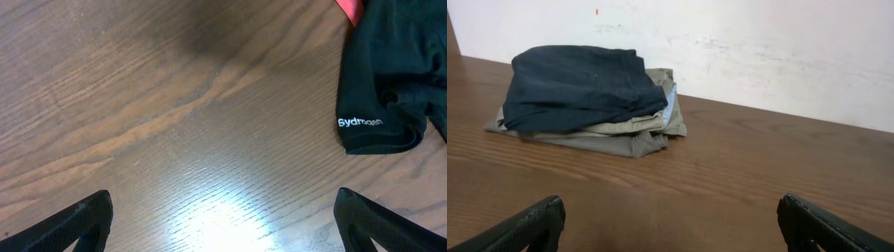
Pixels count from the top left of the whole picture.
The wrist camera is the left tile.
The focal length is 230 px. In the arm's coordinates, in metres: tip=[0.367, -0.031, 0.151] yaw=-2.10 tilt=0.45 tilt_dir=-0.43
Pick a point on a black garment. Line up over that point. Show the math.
Black garment: pixel (391, 70)
Spot straight below the gripper: (228, 158)
Offset right in the image ≈ 0.172 m
Offset up in the image ≈ 0.097 m
Image right, in the arm's axes = (cos(yaw), sin(yaw)) = (cos(-2.10), sin(-2.10)) = (-0.505, -0.863)
Image up, in the arm's axes = (-sin(yaw), cos(yaw)) = (0.863, -0.505)
Move = offset right × image right + offset up × image up = 0.172 × (-0.505, -0.863) + 0.097 × (0.863, -0.505) = (-0.003, -0.197) m
Goal = tip + move = (0.367, -0.031) + (-0.003, -0.197) = (0.364, -0.228) m
Length of the move = √((-0.003)² + (-0.197)²) = 0.197 m
Lined up already (within 0.02 m)? 0.197 ≥ 0.02, so no
